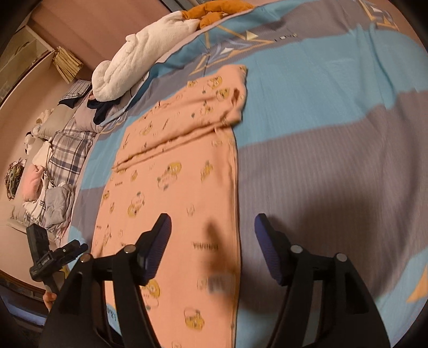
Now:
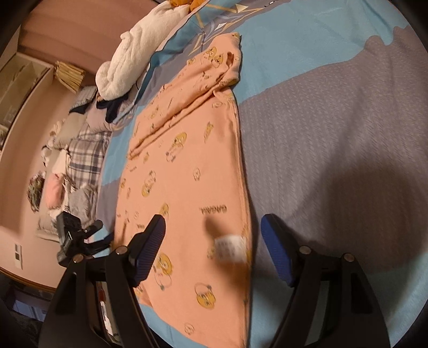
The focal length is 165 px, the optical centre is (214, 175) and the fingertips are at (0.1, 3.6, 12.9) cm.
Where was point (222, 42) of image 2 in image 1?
[230, 74]
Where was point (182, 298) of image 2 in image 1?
[169, 319]
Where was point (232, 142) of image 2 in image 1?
[230, 189]
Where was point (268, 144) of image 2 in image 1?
[263, 196]
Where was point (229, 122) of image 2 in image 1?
[229, 167]
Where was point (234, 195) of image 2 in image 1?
[228, 238]
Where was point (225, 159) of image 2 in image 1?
[222, 203]
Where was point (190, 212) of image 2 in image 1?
[181, 244]
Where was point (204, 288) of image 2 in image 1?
[193, 312]
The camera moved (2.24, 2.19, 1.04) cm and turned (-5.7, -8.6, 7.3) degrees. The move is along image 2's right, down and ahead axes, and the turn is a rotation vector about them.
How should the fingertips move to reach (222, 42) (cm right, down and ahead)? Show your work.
Match in image 1: (230, 74)
Lens distortion: too large to triangulate
Depth by eye ≈ 20.1 cm
Right of the camera ≈ 1.3 cm
Down from the camera ≈ -21.5 cm
From the fingertips = (right, down, depth) - fingertips = (1.3, -21.5, 20.1) - (0.1, 3.6, 12.9) = (1.2, -25.1, 7.2) cm
Between the fingers? no
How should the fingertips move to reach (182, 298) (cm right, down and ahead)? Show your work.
Match in image 1: (169, 319)
Lens distortion: noticeable, but triangulation still works here
Without the rotation = (169, 319) rotated by (5.7, 8.6, -7.3) degrees = (213, 292)
Parallax in x = 213 - 182 = 31 px
Pixels from centre = 213 - 214 = -1 px
Depth = (focal length × move right - pixels from centre × move ahead) / parallax = (165 × 2.24 - (-1) × 1.04) / 31 = (369.6 - (-1.04)) / 31 = 370.64 / 31 = 12.0 cm
Right of the camera ≈ -3.0 cm
Down from the camera ≈ 11.5 cm
From the fingertips = (right, down, depth) - fingertips = (-3.0, 11.5, 12.0) - (0.1, 3.6, 12.9) = (-3.1, 7.9, -0.9) cm
Between the fingers? no
